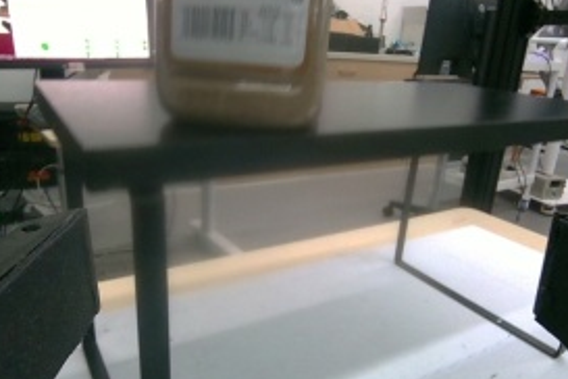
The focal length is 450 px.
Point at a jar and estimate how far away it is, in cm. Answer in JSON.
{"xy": [244, 36], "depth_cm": 16.6}
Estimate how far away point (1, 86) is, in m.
2.63
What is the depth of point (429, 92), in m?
0.37
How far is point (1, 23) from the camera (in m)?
1.27
